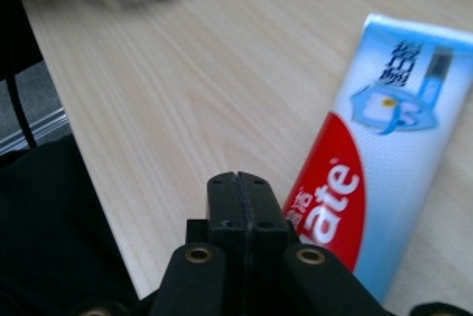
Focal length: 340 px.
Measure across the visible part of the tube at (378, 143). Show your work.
True size ≈ 4.3 cm
Opposite edges: (326, 120), (435, 169)
Size in pixels = √((435 − 326)² + (169 − 120)²) = 120 px
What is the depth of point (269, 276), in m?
0.077
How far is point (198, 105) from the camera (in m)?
0.187
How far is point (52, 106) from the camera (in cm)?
117.7
